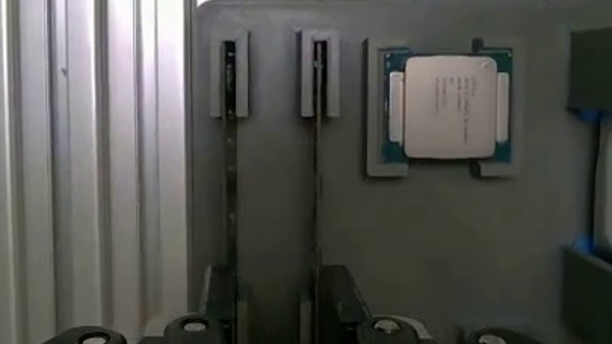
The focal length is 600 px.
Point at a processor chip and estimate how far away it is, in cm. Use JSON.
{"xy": [449, 89], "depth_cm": 24.1}
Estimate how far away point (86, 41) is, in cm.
26.6
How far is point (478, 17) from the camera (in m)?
0.253
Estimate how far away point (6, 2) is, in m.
0.266
